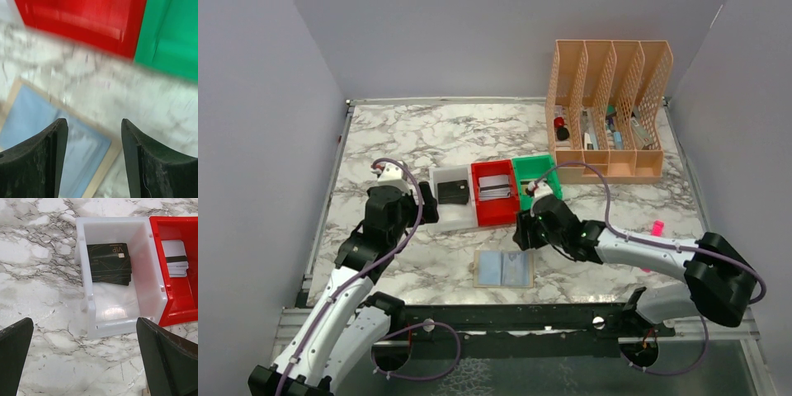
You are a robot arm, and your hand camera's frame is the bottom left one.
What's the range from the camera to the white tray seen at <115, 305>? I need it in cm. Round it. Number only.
33
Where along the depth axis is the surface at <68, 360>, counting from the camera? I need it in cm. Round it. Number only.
29
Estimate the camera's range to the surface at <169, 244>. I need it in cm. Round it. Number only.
37
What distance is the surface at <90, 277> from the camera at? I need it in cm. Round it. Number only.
25
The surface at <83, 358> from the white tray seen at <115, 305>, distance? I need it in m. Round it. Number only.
0.11
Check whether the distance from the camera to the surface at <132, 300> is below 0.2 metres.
no
